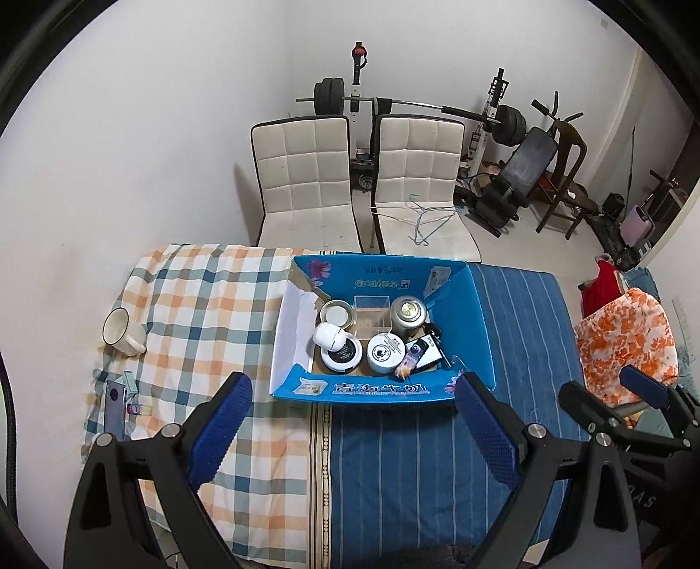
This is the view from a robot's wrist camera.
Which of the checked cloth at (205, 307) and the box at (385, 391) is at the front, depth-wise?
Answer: box
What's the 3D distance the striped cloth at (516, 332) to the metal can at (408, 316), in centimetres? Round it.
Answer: 28
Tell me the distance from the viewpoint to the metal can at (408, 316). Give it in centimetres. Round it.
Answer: 47
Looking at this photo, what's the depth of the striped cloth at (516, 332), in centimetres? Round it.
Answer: 52
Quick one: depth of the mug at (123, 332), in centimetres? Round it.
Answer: 42
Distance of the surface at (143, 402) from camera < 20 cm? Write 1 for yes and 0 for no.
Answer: 0
